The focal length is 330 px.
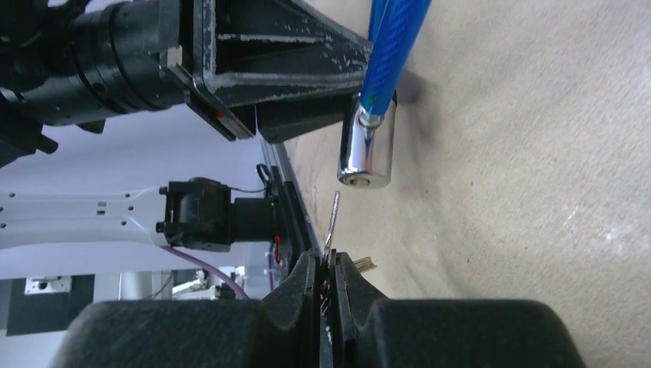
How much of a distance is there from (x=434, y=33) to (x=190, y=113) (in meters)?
0.598

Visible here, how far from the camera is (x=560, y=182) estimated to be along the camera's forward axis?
99 millimetres

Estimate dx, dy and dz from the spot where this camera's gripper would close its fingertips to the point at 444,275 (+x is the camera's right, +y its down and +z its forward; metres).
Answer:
(0.052, 0.013, 0.000)

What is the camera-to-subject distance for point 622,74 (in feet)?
0.276

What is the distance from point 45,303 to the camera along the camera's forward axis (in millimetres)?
1045

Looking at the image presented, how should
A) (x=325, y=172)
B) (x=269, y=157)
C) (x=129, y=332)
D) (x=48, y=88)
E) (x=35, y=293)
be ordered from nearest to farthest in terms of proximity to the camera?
(x=129, y=332) → (x=48, y=88) → (x=325, y=172) → (x=269, y=157) → (x=35, y=293)

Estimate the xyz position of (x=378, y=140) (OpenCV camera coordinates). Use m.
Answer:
(0.020, -0.021, 0.145)

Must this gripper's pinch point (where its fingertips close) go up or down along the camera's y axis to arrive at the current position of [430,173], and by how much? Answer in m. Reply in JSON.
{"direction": "up", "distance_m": 0.033}

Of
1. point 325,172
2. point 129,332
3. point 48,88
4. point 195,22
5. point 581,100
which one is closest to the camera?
point 129,332

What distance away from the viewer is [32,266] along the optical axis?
0.902 m

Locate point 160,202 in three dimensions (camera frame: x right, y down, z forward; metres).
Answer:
(-0.202, 0.016, 0.391)

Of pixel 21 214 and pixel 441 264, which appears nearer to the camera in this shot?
pixel 441 264

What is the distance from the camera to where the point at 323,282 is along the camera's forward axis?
0.097 metres

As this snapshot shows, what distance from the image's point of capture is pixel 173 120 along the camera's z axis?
2.137 feet

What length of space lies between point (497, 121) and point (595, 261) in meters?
0.056

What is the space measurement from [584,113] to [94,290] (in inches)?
53.82

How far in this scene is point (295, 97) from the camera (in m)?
0.155

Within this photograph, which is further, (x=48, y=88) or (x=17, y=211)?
(x=17, y=211)

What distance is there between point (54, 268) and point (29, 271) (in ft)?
0.189

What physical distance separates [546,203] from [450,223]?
0.046 metres

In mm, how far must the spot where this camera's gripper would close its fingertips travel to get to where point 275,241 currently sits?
318

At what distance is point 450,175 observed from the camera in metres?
0.146

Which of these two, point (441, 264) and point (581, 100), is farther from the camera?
point (441, 264)

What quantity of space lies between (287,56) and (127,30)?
0.276 ft

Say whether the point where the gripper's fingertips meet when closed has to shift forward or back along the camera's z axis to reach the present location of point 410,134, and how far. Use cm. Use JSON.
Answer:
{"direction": "forward", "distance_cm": 2.9}

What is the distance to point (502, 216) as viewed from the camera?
11.9 cm

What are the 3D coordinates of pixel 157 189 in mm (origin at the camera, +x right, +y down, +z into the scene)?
(-208, 1, 397)
